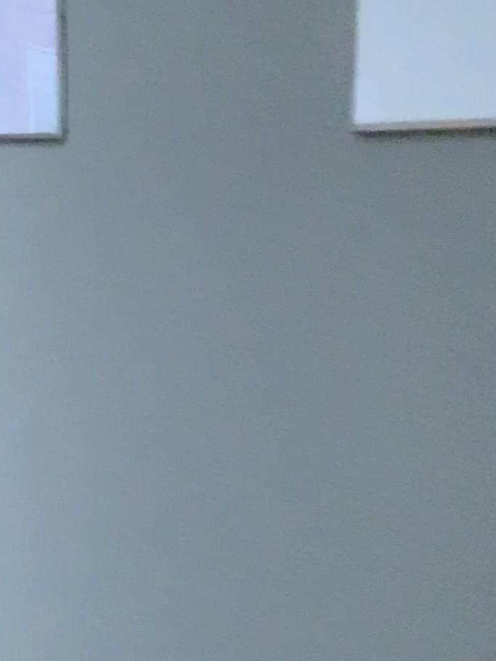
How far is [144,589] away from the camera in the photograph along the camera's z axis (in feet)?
2.87

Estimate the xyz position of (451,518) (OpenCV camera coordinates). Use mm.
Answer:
(107, 100, 623)

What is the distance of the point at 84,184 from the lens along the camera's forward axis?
0.89 meters

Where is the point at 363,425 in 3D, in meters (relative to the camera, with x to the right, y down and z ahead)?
(0.07, 0.05, 0.67)

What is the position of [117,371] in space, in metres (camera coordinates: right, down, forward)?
(-0.10, 0.03, 0.88)

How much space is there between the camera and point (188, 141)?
0.78 meters

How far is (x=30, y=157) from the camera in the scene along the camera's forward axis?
3.16 feet

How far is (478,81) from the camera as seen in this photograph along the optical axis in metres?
0.58

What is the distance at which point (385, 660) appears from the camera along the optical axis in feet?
2.19

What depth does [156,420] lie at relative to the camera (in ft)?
2.77

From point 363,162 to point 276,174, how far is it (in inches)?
2.9

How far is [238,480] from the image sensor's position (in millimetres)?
770

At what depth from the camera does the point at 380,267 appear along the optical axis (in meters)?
0.65
